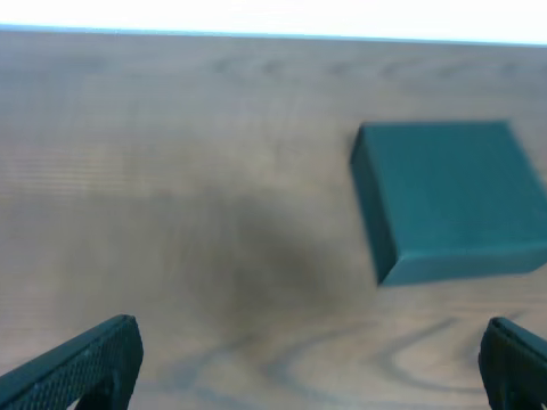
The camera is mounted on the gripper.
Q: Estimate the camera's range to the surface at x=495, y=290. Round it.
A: The depth is 41 centimeters.
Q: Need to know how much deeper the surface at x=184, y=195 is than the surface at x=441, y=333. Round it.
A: The surface at x=184, y=195 is farther by 9 centimeters.
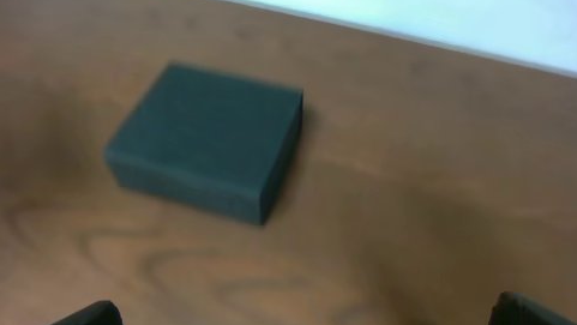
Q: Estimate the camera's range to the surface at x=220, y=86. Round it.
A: The depth is 54 centimeters.
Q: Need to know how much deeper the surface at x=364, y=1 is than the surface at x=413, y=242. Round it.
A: The surface at x=364, y=1 is farther by 25 centimeters.
